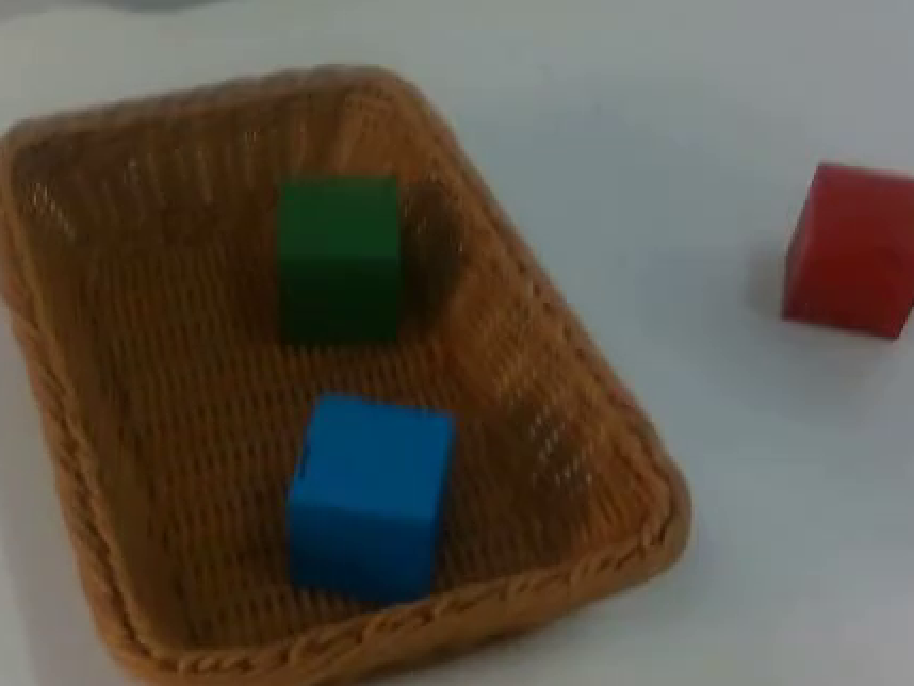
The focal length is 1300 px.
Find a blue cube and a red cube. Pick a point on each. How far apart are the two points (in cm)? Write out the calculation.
Blue cube: at (367, 491), depth ≈ 42.9 cm
Red cube: at (859, 256), depth ≈ 53.3 cm
Gap in the image plane ≈ 22.4 cm
Depth gap = 53.3 − 42.9 = 10.4 cm
Straight-line distance = √(gap in the image plane² + depth gap²) = √(22.4² + 10.4²) = 24.7 cm
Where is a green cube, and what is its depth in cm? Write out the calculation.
Pixel: (339, 258)
Edges: (339, 177), (339, 341)
Span in the image = 341 − 177 = 164 px
Real span ≈ 6.7 cm
Depth = focal length × real span ÷ span in the image = 1300 × 6.7 ÷ 164 = 53.1 cm
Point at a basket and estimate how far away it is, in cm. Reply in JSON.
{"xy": [131, 214], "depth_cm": 57.8}
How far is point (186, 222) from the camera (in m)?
0.585
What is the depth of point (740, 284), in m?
0.585
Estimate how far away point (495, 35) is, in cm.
71.8
